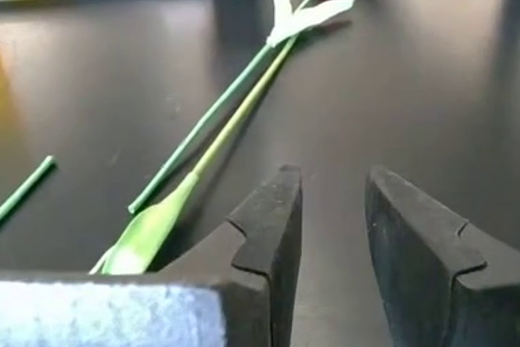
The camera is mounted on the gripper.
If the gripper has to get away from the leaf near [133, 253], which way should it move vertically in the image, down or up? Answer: Up
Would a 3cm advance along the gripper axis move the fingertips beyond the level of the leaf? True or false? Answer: False
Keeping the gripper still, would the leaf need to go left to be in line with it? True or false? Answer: False
